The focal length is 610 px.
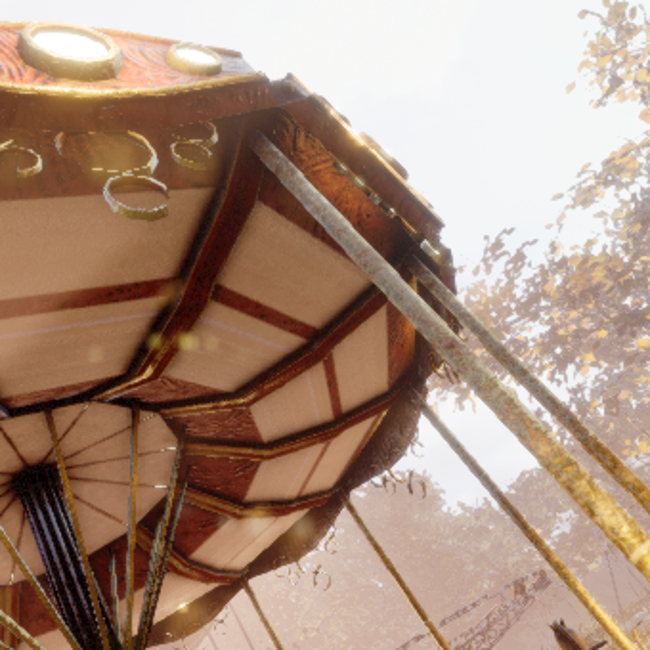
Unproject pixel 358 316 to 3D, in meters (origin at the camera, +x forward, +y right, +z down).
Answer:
(4.80, 0.23, -0.04)

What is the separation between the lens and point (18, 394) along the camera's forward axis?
3.44 m

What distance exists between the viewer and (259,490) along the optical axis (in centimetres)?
623

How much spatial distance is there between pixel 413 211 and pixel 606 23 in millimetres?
59334

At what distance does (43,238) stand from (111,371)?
117 cm

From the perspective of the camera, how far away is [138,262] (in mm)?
3280

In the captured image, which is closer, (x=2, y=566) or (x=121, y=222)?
(x=121, y=222)

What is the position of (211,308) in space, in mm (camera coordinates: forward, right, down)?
(3827, -722, -95)

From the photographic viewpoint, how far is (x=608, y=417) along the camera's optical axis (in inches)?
2749

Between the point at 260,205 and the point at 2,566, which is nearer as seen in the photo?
the point at 260,205

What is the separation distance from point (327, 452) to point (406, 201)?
3.24 meters

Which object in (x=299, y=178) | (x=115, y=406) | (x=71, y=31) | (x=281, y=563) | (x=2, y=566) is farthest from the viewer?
(x=281, y=563)

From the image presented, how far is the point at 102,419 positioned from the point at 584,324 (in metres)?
76.3

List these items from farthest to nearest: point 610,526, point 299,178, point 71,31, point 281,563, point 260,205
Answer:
point 281,563 > point 260,205 > point 299,178 > point 71,31 > point 610,526

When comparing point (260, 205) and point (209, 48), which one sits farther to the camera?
point (260, 205)

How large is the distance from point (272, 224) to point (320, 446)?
120 inches

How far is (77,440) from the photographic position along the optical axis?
493 cm

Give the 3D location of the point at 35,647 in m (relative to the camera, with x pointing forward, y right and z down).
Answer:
(3.87, -2.08, 2.32)

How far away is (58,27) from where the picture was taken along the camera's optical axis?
2613mm

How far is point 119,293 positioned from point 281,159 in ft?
3.64

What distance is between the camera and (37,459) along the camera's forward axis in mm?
4947

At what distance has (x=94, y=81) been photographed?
2.47 meters

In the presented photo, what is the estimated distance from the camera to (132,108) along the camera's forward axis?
2512 millimetres
